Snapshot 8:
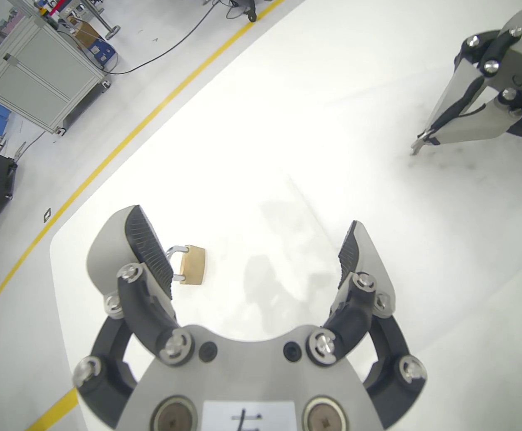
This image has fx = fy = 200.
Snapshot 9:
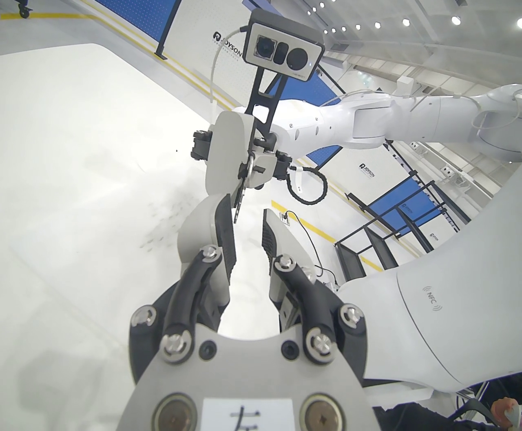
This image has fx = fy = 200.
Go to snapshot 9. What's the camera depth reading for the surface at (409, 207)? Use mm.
About 3875 mm.
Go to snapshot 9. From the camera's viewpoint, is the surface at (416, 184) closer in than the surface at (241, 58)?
no
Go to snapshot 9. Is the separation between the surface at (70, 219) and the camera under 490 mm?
yes
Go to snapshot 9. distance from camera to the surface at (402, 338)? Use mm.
305 mm from the camera.
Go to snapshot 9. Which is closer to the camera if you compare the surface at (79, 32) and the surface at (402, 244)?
The surface at (79, 32), I think.
